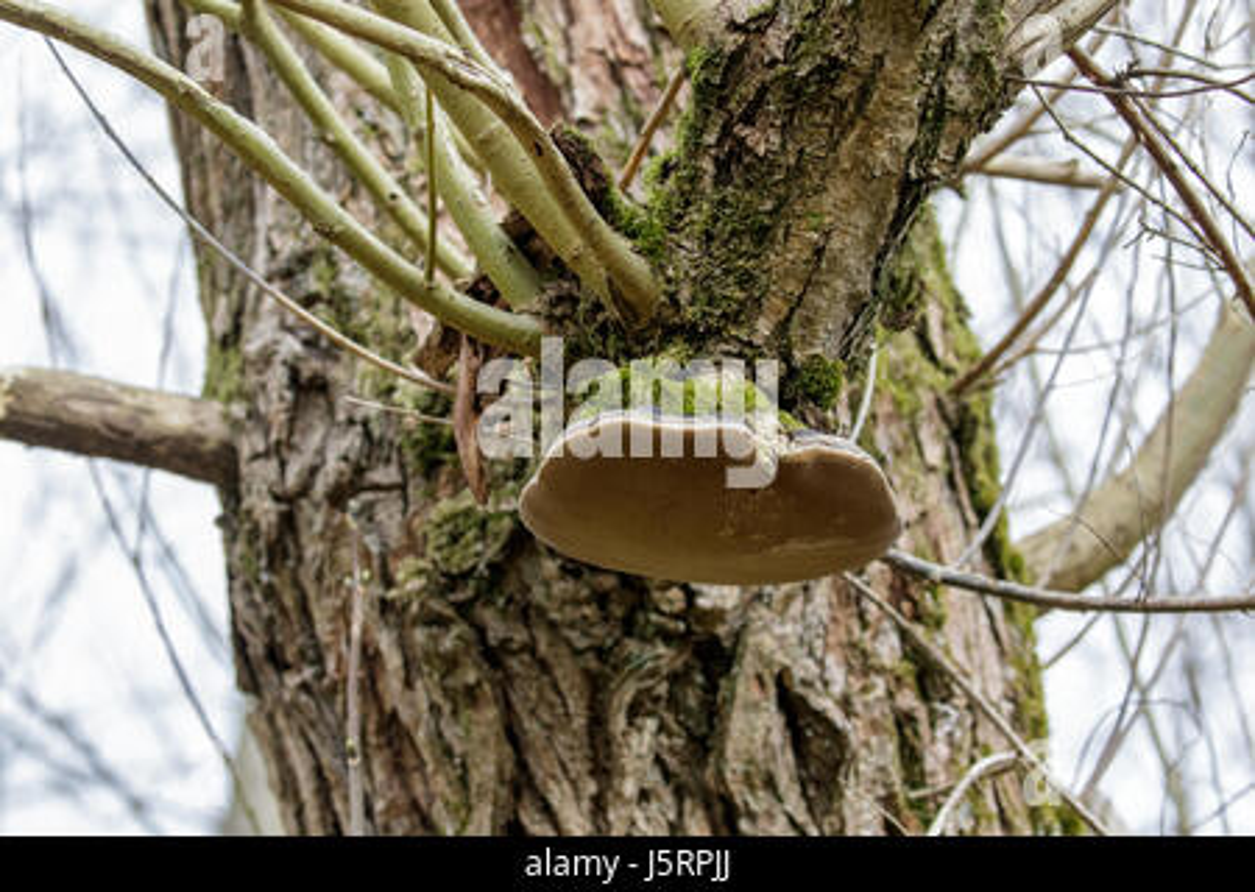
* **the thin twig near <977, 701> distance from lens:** 103 cm.
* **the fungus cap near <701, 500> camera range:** 76 cm.
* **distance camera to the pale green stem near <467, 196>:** 87 cm.
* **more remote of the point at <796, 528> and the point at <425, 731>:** The point at <425, 731>.
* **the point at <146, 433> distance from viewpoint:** 112 cm.
